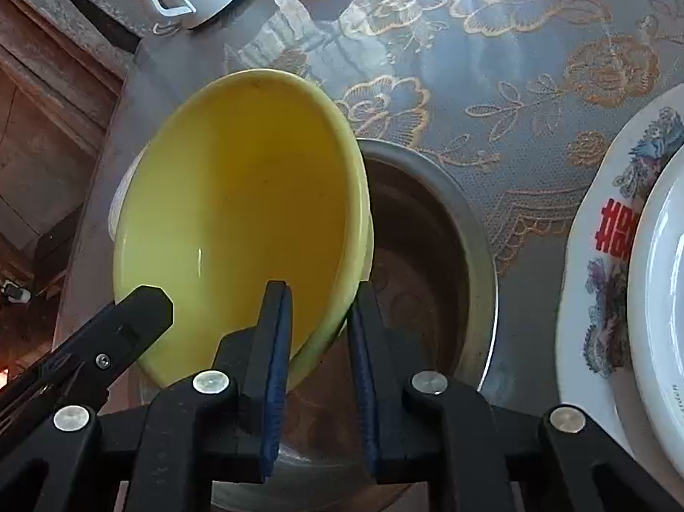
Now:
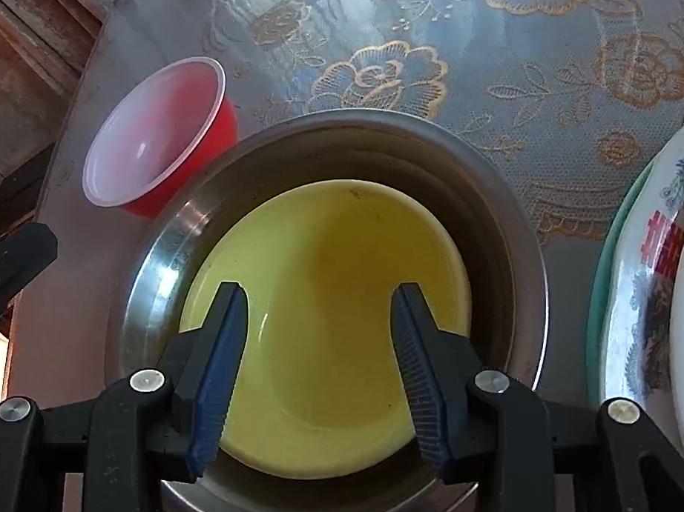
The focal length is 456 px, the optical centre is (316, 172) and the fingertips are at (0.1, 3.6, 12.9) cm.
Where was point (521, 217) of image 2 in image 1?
[478, 223]
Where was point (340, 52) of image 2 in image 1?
[336, 91]
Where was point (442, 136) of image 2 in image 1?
[411, 157]
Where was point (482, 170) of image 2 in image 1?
[442, 184]
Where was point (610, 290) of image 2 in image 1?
[564, 278]
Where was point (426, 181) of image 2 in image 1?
[401, 200]
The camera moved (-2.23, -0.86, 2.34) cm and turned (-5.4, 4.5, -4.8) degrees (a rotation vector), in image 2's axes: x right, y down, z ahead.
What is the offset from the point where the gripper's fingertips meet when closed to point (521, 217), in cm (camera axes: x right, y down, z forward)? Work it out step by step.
In image 1: (478, 223)
Lens distortion: too large to triangulate
Estimated depth ≈ 13.1 cm
Right of the camera ≈ 6.4 cm
Down from the camera ≈ 1.4 cm
Offset = (right, down, depth) - fingertips = (6.4, 1.4, 13.1) - (0.1, 3.6, 12.9) = (6.3, -2.2, 0.2) cm
Is that point where the fingertips would close? no
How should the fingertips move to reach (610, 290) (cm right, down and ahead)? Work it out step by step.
In image 1: (564, 278)
Lens distortion: too large to triangulate
Estimated depth ≈ 11.4 cm
Right of the camera ≈ 8.9 cm
Down from the camera ≈ 3.6 cm
Offset = (right, down, depth) - fingertips = (8.9, 3.6, 11.4) - (0.1, 3.6, 12.9) = (8.8, 0.0, -1.5) cm
Is that point where the fingertips would close? no
